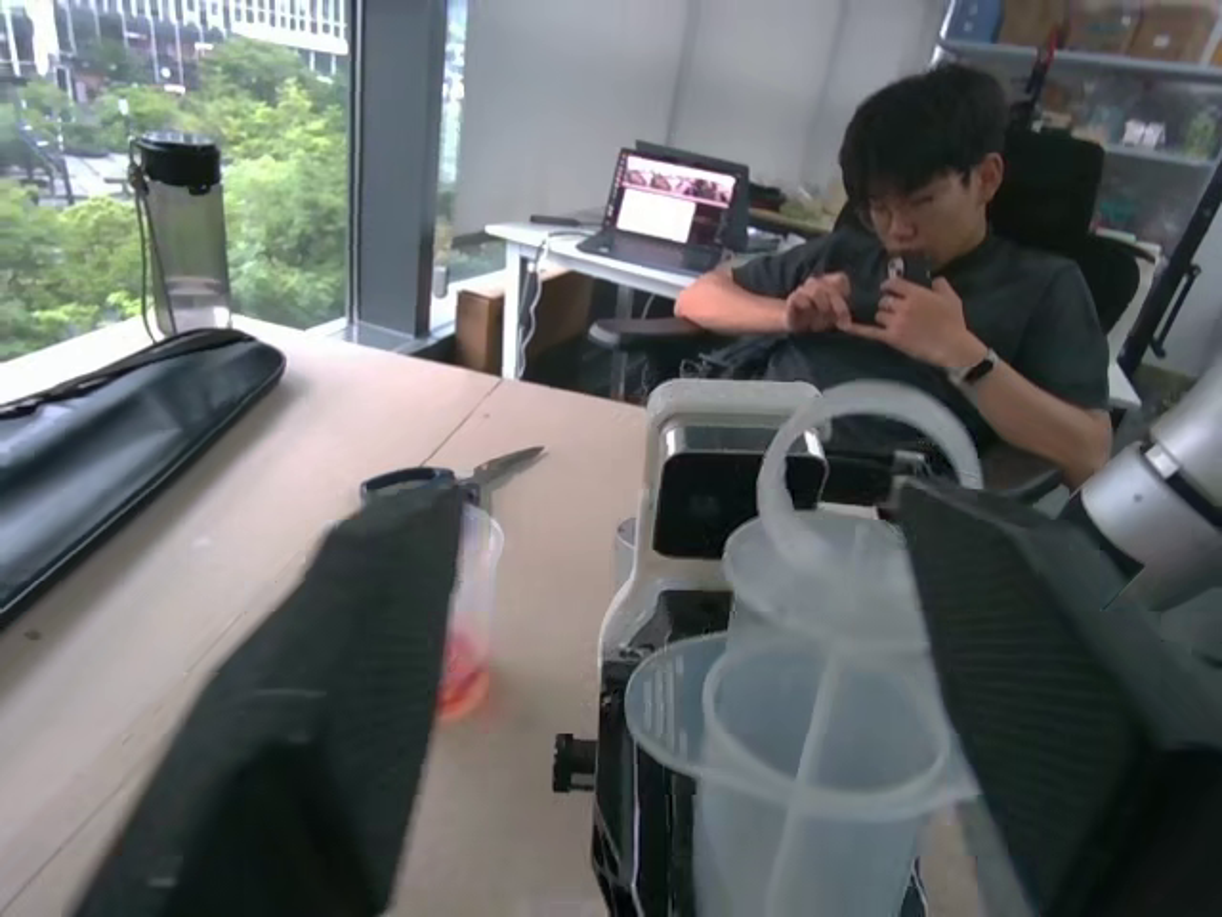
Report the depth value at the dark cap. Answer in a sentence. The dark cap is at a depth of 66.6 cm.
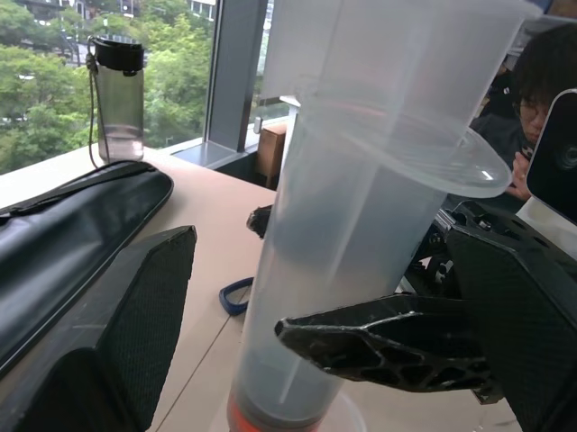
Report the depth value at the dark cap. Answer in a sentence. The dark cap is at a depth of 49.5 cm.
